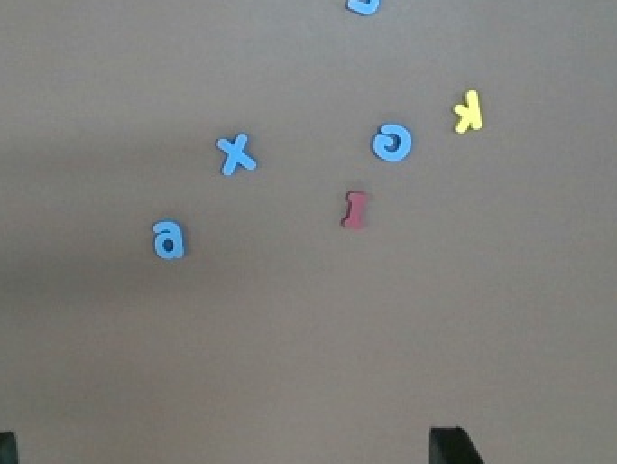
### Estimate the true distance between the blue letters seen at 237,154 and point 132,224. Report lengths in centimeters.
About 11 cm.

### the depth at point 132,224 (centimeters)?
About 59 cm.

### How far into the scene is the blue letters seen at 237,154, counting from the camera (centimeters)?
About 58 cm.

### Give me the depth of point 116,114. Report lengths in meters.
About 0.57 m.

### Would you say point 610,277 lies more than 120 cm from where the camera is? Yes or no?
No.

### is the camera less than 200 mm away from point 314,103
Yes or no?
No.

